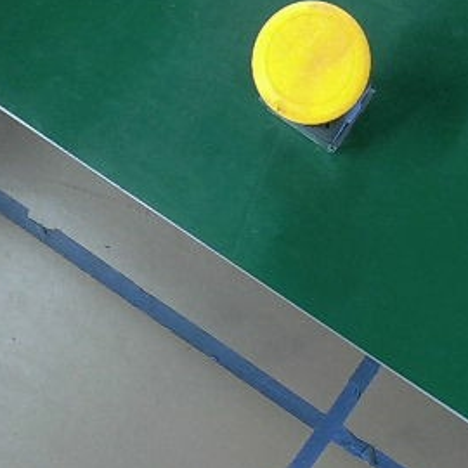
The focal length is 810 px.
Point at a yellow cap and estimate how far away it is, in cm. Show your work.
Location: (311, 56)
Edges: (268, 105), (354, 19)
Span in pixels = √((354 - 268)² + (105 - 19)²) = 122 px
Real span ≈ 3.7 cm
Depth = focal length × real span / span in pixels = 810 × 3.7 / 122 = 24.6 cm
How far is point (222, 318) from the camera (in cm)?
41.9
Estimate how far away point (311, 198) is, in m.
0.34
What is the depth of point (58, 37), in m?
0.34
